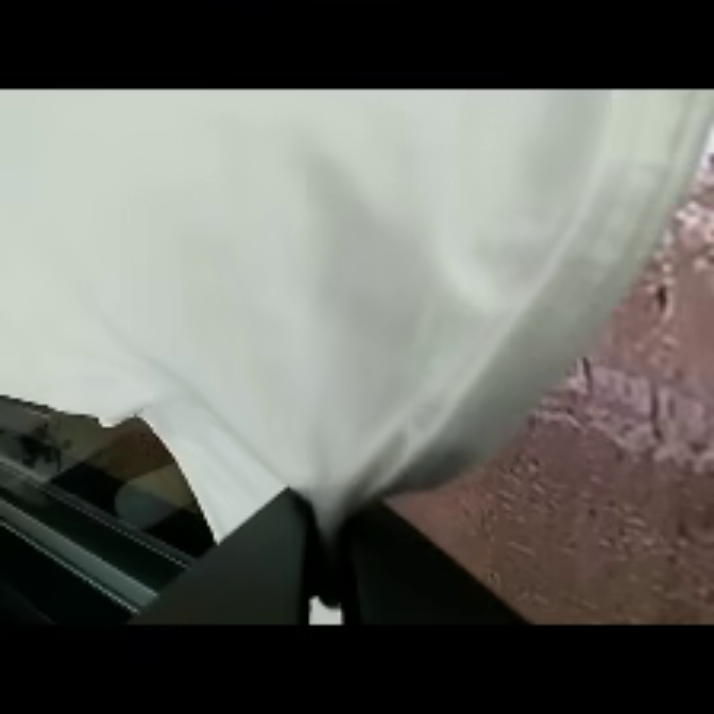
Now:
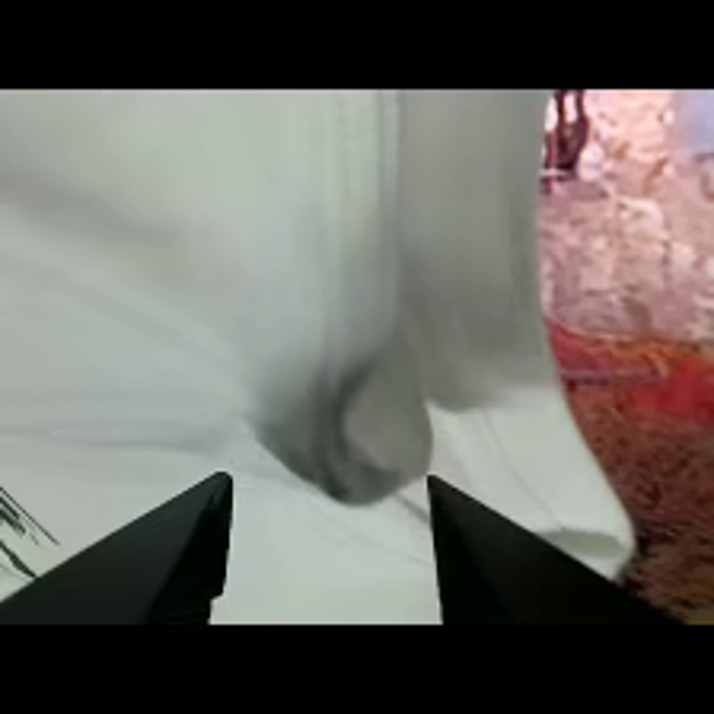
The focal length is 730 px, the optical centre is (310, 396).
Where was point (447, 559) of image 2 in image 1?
on the gripper
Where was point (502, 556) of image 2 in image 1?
on the gripper
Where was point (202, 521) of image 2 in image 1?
on the gripper
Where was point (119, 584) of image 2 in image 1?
on the gripper
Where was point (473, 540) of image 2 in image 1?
on the gripper
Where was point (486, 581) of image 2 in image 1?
on the gripper
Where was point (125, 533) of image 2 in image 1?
on the gripper
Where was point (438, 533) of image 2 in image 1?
on the gripper
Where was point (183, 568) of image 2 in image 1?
on the gripper
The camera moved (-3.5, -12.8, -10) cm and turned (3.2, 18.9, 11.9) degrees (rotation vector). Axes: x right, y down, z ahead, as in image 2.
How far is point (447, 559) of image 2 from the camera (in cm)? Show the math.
Match in image 1: it moves with the camera, so can't triangulate
Depth ≈ 14.6 cm
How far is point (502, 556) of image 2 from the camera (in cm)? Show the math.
Match in image 1: it moves with the camera, so can't triangulate
Depth ≈ 12.2 cm
